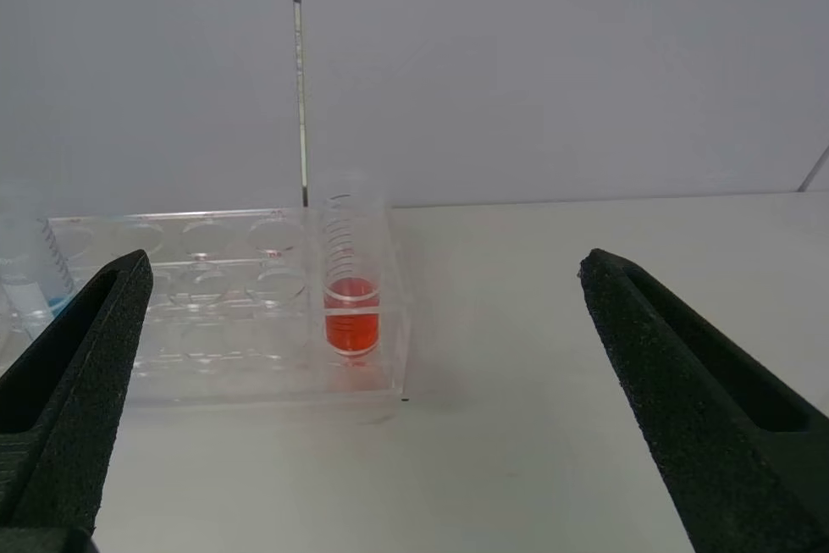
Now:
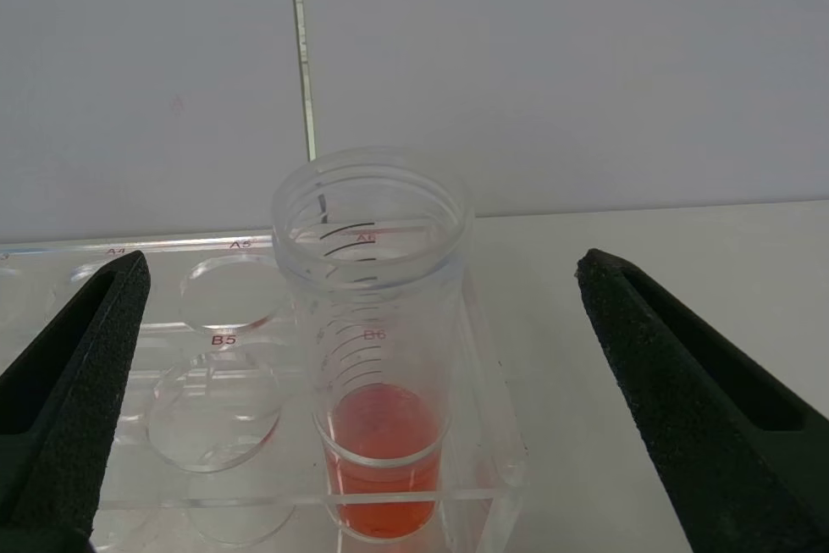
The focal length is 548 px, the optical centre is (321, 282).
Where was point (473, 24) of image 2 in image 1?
[404, 87]
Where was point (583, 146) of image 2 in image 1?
[477, 161]
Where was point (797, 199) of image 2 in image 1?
[616, 198]
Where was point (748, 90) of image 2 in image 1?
[573, 129]
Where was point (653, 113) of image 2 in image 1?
[517, 142]
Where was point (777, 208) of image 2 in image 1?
[606, 204]
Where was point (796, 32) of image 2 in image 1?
[593, 97]
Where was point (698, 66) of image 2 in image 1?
[540, 114]
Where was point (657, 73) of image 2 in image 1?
[517, 118]
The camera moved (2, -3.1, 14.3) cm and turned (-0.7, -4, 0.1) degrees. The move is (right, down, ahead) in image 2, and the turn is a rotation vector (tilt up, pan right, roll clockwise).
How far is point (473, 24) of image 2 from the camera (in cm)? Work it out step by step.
In image 1: (404, 87)
Lens distortion: small
With the camera's turn undone = (404, 87) rotated by (0.7, 4, -0.1) degrees = (444, 77)
Shift in y = 77 - 24 = 53 px
Pixels from centre = 77 - 282 = -205 px
Depth = (focal length * move down - pixels from centre * move ahead) / shift = (548 * (-3.1) - (-205) * 14.3) / 53 = (-1698.8 - (-2931.5)) / 53 = 1232.7 / 53 = 23.3 cm
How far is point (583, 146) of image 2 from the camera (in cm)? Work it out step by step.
In image 1: (477, 161)
Lens distortion: small
With the camera's turn undone = (477, 161) rotated by (0.7, 4, -0.1) degrees = (520, 151)
Shift in x = 520 - 583 = -63 px
Pixels from centre = 520 - 321 = 199 px
Depth = (focal length * move right - pixels from centre * move ahead) / shift = (548 * 2 - 199 * 14.3) / (-63) = (1096 - 2845.7) / (-63) = -1749.7 / (-63) = 27.8 cm
